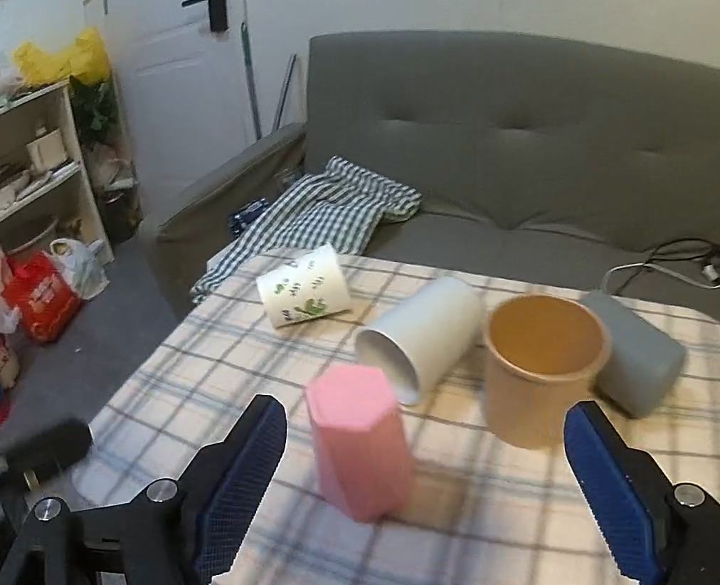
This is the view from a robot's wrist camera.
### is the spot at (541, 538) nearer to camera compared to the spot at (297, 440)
yes

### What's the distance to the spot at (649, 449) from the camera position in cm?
26.8 centimetres

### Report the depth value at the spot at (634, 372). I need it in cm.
27.6 centimetres

